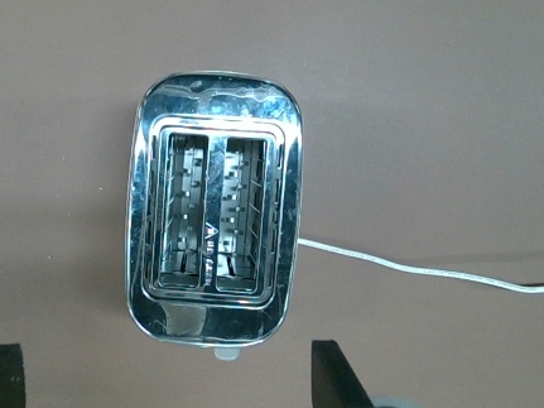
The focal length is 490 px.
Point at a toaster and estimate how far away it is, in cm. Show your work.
Pixel: (212, 207)
Edges: (205, 346), (221, 73)
Apparent span = sqrt((221 - 205)^2 + (346 - 73)^2) = 273 px
True span ≈ 24.6 cm
Distance from the camera = focal length * true span / apparent span = 490 * 24.6 / 273 = 44.2 cm
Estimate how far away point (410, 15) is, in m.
0.603
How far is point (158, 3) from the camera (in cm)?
60.6
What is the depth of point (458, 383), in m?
0.624
